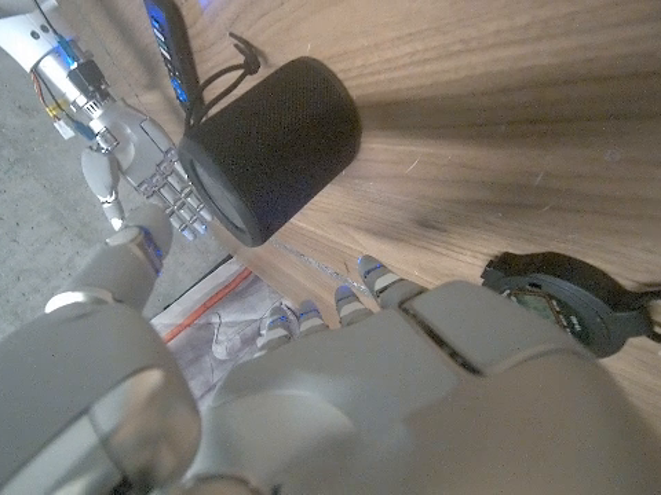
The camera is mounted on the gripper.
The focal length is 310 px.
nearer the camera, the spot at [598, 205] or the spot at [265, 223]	spot at [598, 205]
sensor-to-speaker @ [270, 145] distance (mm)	182
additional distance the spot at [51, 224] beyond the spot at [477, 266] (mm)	530
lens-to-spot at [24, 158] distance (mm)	690
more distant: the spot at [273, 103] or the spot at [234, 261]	spot at [234, 261]
